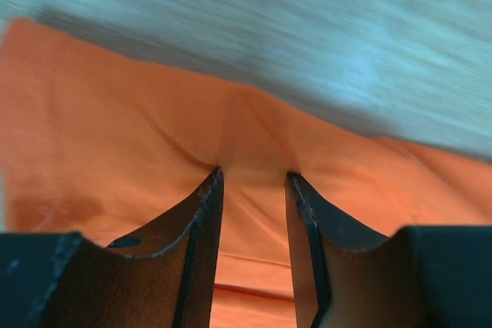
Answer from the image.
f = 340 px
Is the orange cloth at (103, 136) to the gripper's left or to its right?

left

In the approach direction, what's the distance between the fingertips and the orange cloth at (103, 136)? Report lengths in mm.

roughly 8 millimeters

